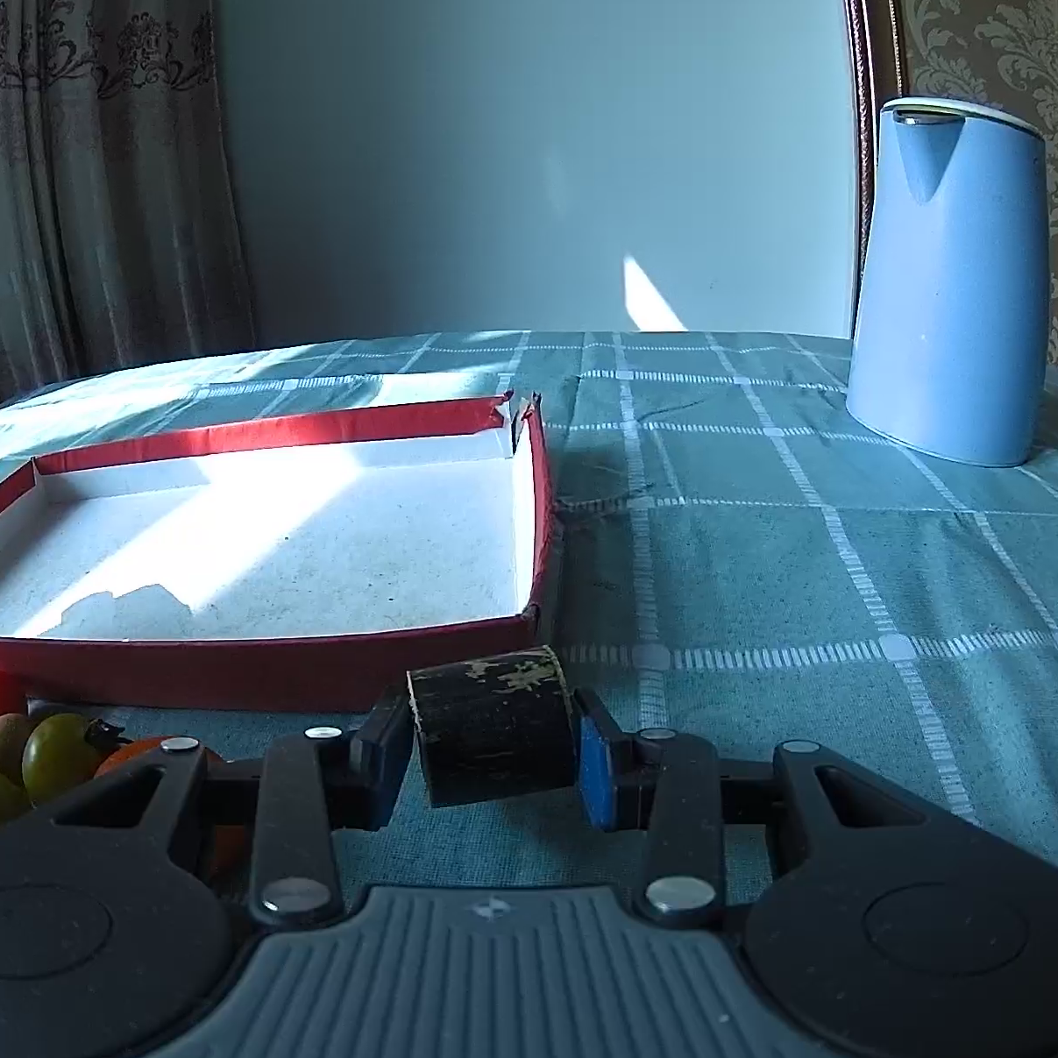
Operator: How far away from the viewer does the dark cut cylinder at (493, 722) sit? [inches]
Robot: 4.8 inches
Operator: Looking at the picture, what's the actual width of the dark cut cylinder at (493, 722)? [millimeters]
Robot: 30 millimeters
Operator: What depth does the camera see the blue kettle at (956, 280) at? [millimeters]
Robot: 293 millimeters
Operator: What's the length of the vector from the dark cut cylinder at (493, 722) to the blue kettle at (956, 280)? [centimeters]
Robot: 37.7 centimeters
